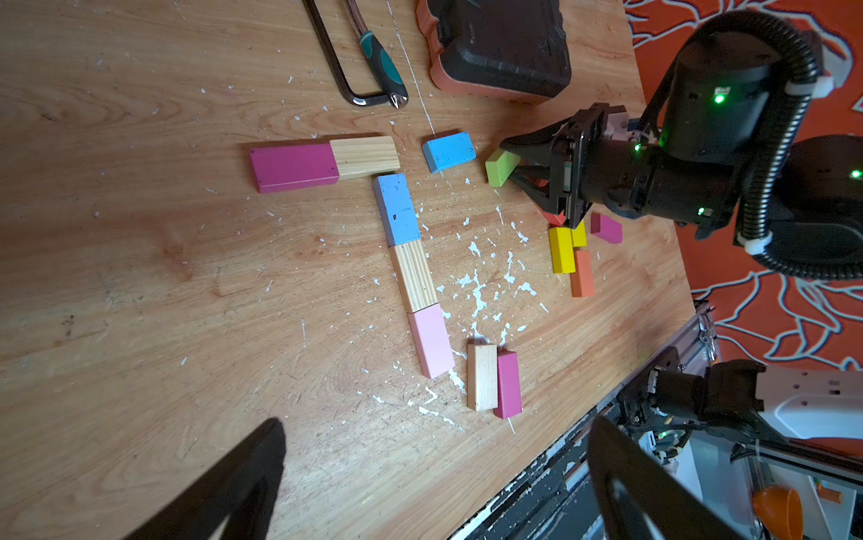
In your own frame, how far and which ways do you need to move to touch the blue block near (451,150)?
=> Approximately 1.6 cm to the right, 4.1 cm up and 27.4 cm forward.
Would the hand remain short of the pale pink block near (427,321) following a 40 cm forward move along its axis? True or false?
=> False
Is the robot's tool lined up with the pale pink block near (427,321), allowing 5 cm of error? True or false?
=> False
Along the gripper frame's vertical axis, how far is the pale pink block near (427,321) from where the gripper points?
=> The up/down offset of the pale pink block near (427,321) from the tool axis, in the gripper's own frame, is 8.5 cm down.
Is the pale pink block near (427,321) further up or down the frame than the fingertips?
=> The pale pink block near (427,321) is further up in the frame.
